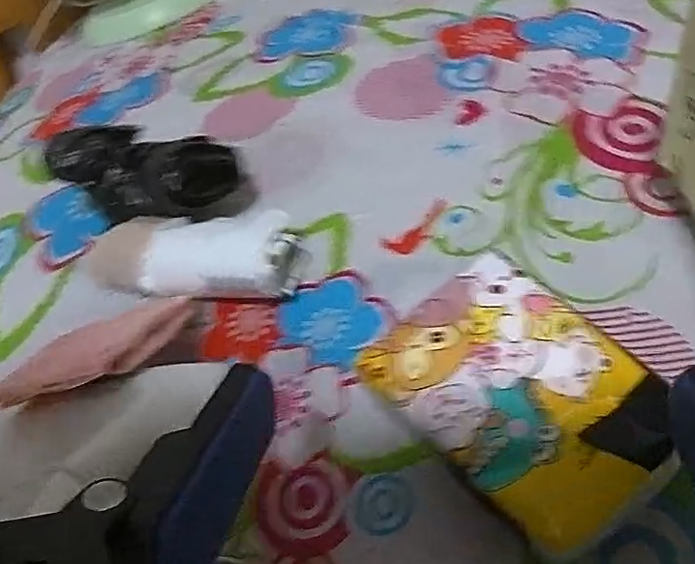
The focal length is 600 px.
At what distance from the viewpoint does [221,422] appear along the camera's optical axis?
0.103 meters

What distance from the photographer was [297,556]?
0.144 m

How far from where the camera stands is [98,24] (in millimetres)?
503

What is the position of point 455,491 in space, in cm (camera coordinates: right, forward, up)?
(2.6, 14.5, -5.4)

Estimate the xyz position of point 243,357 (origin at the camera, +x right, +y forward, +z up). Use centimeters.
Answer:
(-3.5, 19.5, -2.5)

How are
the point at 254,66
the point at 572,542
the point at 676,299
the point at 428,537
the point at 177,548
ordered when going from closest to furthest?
the point at 177,548 < the point at 572,542 < the point at 428,537 < the point at 676,299 < the point at 254,66

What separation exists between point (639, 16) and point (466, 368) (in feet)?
0.886

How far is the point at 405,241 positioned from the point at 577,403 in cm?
10.1

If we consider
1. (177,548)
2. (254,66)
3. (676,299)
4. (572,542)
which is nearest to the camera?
(177,548)

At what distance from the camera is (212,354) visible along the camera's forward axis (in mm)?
199

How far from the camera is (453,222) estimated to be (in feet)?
0.695

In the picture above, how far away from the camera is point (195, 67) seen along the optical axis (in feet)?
1.266

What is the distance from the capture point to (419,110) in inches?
10.66

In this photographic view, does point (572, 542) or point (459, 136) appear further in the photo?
point (459, 136)

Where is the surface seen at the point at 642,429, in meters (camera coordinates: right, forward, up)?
(0.062, 0.116, -0.034)

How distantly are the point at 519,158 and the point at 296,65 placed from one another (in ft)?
0.568

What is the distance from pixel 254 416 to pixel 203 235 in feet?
0.375

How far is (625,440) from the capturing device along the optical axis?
0.381 ft

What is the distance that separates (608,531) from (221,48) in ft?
1.263

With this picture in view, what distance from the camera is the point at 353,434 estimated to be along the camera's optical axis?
165 millimetres

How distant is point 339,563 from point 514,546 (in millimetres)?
43

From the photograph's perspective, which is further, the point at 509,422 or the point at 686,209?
the point at 686,209
